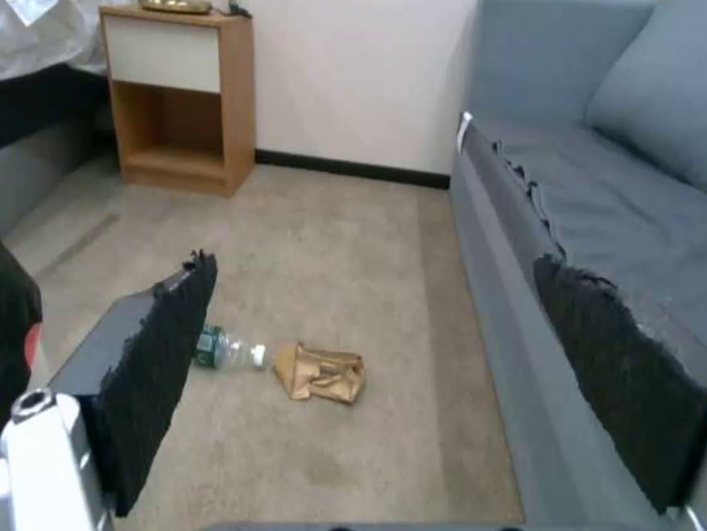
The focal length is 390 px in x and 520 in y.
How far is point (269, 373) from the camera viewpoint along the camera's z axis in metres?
0.795

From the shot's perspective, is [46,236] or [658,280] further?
[46,236]

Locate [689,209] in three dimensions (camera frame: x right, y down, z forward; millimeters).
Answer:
(613, -77, 724)

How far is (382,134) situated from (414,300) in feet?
2.375

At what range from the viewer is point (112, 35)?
48.08 inches

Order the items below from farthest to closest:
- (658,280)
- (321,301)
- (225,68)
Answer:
(225,68) > (321,301) > (658,280)

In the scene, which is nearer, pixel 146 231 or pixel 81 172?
pixel 146 231

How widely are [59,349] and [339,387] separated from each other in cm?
57.5

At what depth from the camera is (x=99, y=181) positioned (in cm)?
137.4

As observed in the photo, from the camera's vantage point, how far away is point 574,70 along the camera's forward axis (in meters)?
1.279

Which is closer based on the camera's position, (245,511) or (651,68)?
(245,511)

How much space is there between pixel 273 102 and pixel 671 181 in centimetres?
129.9

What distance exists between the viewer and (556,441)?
49.4 cm

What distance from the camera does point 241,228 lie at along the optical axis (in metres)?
1.228

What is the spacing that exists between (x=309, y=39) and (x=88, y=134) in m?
0.914

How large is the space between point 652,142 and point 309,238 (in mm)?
922

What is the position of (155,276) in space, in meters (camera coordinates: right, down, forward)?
(-0.513, 0.022, 0.998)

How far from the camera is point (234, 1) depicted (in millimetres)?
1477

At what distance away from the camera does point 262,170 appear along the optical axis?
1611 mm

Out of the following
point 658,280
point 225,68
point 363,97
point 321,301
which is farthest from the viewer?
point 363,97

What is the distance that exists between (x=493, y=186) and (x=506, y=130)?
0.801ft

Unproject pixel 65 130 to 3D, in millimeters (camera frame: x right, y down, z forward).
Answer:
(-1006, -353, 1339)

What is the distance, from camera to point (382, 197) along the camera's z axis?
1518 mm
